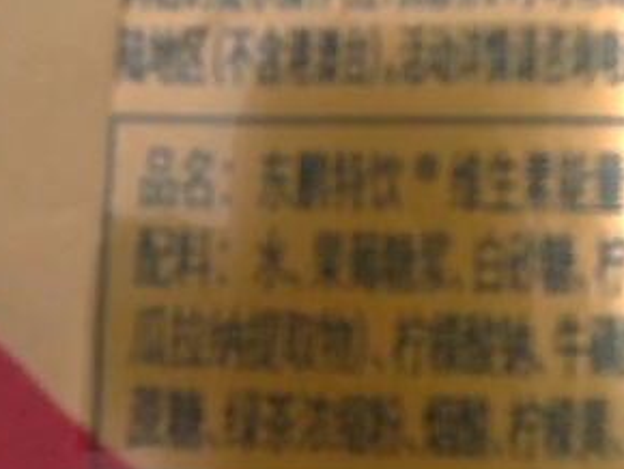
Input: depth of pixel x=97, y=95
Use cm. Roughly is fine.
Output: Estimated at 6 cm.
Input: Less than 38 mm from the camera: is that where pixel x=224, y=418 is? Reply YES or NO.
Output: NO.
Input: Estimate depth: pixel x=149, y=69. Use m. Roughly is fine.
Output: It's 0.06 m away.
